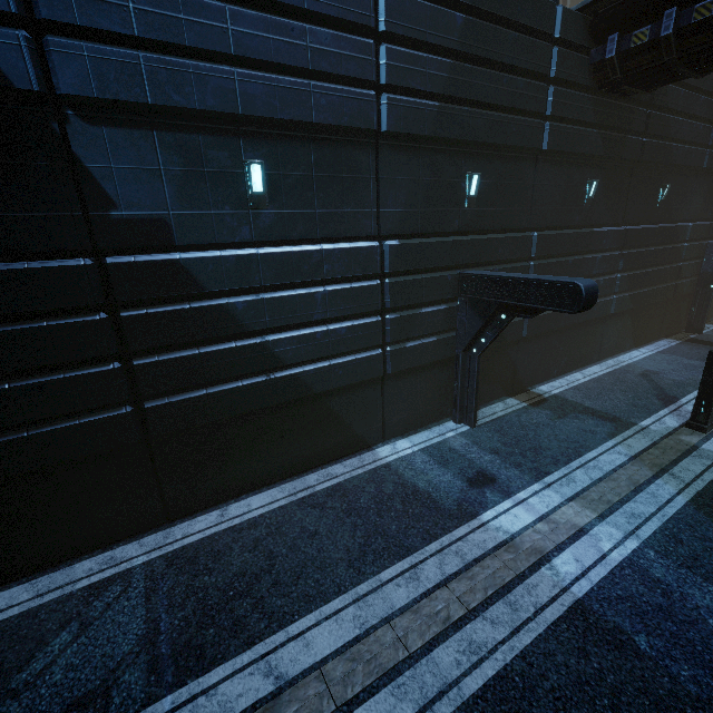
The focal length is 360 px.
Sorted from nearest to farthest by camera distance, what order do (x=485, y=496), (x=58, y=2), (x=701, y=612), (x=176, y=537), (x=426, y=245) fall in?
1. (x=58, y=2)
2. (x=701, y=612)
3. (x=176, y=537)
4. (x=485, y=496)
5. (x=426, y=245)

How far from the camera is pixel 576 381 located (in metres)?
14.7

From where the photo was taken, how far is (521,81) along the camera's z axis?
9859 millimetres

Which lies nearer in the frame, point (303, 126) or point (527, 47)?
point (303, 126)

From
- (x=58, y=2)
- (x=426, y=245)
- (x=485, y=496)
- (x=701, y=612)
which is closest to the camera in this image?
(x=58, y=2)

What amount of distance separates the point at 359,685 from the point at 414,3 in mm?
12782

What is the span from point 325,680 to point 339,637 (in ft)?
2.02

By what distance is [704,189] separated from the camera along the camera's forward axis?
17.6 metres

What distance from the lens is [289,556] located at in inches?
285

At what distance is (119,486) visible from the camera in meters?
7.49

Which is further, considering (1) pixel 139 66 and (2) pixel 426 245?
(2) pixel 426 245

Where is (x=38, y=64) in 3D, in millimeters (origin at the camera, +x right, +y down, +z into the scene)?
(-4719, -4339, 5289)

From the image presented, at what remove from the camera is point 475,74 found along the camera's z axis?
9039 mm

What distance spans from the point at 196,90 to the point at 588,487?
1188cm

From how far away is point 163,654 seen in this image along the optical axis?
5.61 m

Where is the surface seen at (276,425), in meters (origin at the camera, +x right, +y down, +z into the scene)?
(-2.01, 1.73, 8.98)

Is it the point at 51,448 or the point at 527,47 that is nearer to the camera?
the point at 51,448

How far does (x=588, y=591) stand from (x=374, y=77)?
36.0 feet

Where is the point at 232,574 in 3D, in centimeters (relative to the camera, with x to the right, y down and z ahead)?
(-241, 422, 691)

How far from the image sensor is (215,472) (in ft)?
27.8

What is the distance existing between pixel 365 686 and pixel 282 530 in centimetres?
342

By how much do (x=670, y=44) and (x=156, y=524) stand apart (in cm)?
1759

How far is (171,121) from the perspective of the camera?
6.37 m
